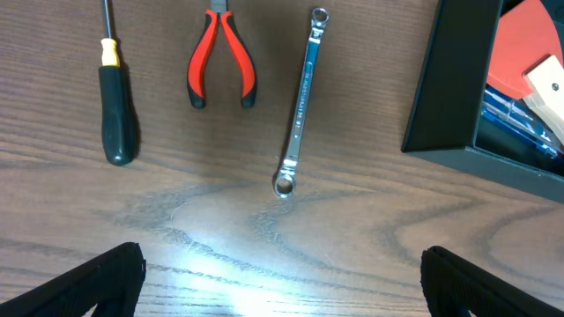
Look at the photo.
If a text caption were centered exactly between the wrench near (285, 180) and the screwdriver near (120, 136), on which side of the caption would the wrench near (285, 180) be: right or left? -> Right
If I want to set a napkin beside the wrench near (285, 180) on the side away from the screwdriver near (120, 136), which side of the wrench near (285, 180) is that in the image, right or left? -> Right
